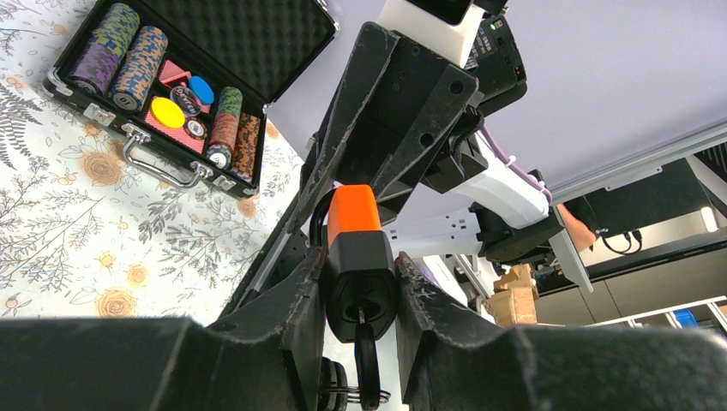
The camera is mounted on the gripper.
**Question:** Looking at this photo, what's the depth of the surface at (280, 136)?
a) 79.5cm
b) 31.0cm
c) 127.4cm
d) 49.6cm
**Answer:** a

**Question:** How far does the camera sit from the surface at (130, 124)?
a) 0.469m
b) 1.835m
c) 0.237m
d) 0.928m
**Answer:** a

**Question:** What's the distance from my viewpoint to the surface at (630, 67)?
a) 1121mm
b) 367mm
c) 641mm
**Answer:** c

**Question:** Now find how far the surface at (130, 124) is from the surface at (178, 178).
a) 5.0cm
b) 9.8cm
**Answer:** b

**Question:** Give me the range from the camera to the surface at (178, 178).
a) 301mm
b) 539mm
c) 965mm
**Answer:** b

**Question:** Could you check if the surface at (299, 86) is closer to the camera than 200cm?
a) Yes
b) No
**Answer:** a

